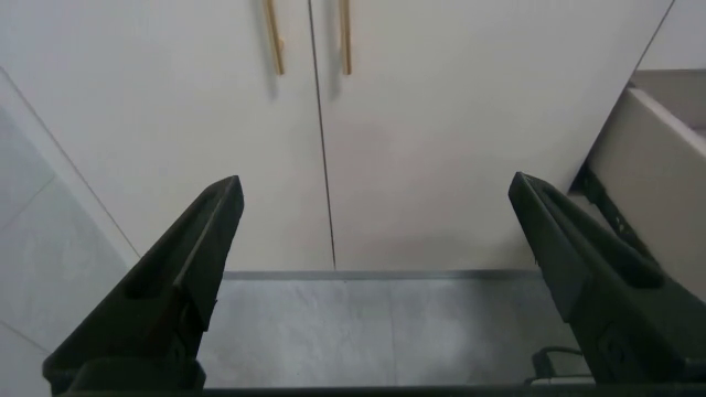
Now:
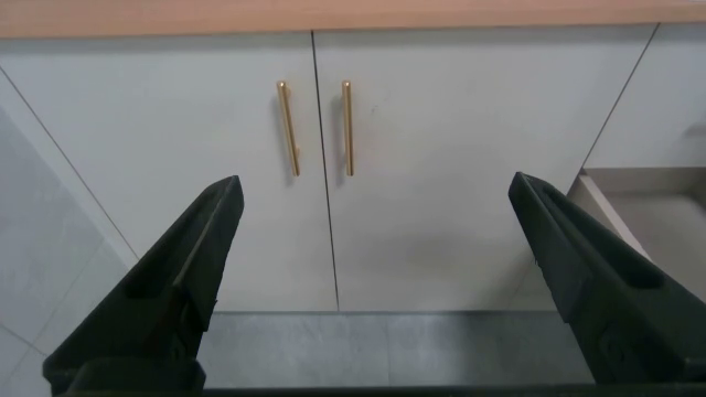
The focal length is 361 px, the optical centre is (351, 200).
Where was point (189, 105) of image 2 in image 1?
out of view
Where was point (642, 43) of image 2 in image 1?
out of view
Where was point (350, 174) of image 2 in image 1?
[347, 74]
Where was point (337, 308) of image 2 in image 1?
[333, 267]
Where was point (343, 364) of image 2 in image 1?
[340, 332]
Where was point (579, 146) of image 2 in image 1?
[632, 33]
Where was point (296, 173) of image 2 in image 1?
[279, 72]
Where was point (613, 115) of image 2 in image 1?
out of view
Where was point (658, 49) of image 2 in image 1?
out of view
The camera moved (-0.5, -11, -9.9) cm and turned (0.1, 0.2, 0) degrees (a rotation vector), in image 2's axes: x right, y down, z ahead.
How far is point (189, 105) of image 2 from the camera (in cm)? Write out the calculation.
Same point in image 1: out of view, so can't triangulate
Depth by eye: about 46.9 cm
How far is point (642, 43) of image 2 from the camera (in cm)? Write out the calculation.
Same point in image 1: out of view, so can't triangulate
Depth by eye: about 39.3 cm
